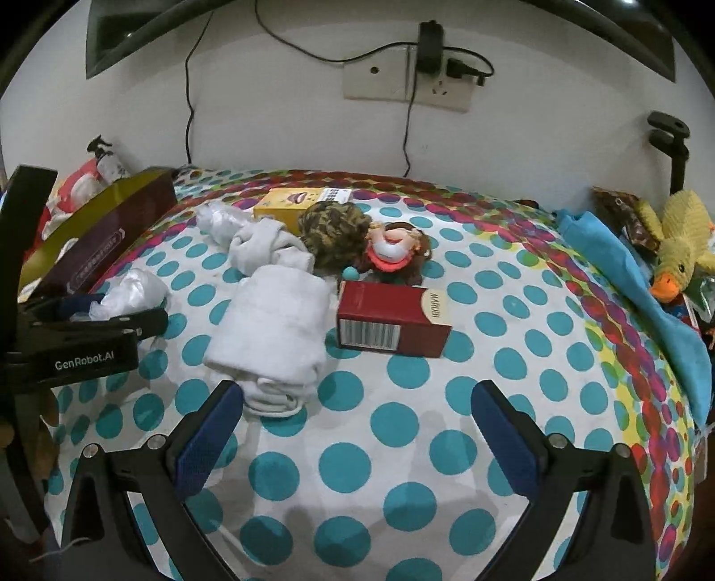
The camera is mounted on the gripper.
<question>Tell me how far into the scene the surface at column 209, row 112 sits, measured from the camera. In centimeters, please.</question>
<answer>33.7 cm</answer>
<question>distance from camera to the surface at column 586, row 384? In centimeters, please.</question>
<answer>13.5 cm</answer>
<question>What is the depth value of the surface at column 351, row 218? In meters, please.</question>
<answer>0.184 m</answer>
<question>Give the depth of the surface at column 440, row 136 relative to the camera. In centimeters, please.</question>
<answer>31.6 cm</answer>
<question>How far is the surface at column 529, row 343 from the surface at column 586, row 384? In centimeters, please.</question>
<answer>5.7 cm</answer>
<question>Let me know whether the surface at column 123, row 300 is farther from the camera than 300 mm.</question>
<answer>Nope</answer>
